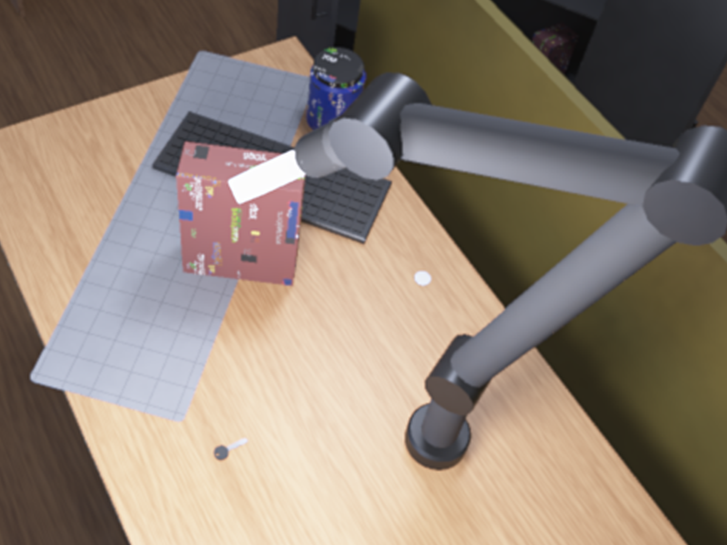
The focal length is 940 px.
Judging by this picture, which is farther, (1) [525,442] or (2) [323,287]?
(2) [323,287]

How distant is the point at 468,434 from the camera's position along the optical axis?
1234 mm

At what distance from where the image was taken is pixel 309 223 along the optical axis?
143.4cm

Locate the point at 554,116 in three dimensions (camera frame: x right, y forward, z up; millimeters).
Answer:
(274, 1351, 224)

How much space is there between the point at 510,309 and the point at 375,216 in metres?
0.517

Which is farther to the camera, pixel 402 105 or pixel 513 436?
pixel 513 436

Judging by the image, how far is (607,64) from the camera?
2099mm

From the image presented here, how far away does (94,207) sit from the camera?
1.416 meters

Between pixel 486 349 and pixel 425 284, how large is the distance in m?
0.400

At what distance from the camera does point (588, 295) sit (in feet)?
2.826

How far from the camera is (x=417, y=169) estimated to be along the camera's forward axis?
1.775m

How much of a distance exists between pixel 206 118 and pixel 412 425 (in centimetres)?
62.5

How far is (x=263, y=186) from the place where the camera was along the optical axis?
907 mm

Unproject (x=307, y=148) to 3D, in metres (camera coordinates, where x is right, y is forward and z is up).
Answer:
(-0.053, 0.890, 0.118)

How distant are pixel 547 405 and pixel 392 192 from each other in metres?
0.415

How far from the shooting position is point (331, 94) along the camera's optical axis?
1463 millimetres
